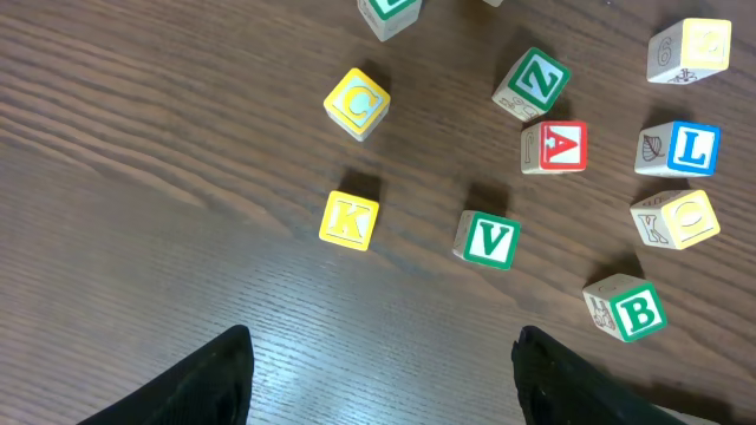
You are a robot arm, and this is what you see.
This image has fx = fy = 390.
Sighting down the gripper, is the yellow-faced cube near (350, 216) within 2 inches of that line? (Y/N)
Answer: Y
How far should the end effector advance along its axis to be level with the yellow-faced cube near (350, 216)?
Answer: About 133 millimetres
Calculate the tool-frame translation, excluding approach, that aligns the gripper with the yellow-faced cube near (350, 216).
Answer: Left by 18 millimetres, down by 30 millimetres
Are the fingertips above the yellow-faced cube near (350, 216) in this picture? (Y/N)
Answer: N
